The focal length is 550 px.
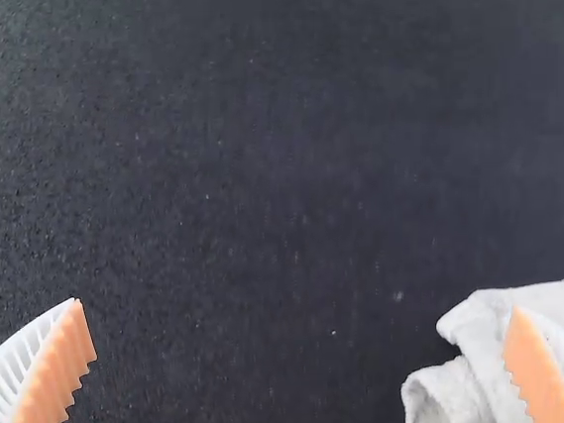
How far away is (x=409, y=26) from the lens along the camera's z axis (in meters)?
0.33

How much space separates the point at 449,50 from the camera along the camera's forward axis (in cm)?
32.8

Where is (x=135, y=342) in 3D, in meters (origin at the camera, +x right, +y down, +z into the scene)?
(-0.061, 0.053, 0.212)

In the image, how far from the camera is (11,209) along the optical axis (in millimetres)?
227

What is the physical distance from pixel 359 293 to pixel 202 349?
2.90 inches

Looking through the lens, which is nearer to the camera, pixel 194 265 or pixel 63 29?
pixel 194 265

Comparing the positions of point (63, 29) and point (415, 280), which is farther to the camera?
point (63, 29)

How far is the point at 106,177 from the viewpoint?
24.3 centimetres

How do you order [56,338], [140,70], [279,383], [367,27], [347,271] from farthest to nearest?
[367,27] > [140,70] > [347,271] > [279,383] > [56,338]

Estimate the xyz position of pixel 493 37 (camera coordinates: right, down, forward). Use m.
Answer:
(0.149, -0.126, 0.347)

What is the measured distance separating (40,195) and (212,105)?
0.324 feet

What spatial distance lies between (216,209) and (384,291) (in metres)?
0.08

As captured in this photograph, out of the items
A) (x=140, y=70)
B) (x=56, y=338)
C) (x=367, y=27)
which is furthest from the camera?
(x=367, y=27)

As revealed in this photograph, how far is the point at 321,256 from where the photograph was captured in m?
0.24

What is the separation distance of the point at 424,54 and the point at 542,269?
150mm

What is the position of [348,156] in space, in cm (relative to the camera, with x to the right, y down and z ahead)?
(3.3, -2.8, 27.3)

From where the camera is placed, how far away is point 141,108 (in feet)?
0.87

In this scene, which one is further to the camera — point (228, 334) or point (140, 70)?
point (140, 70)

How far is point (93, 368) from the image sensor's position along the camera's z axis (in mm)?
204

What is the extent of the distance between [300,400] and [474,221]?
0.13 metres

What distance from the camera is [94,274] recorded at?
0.22 meters

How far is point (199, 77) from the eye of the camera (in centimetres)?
27.9

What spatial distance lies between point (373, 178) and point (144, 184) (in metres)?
0.11
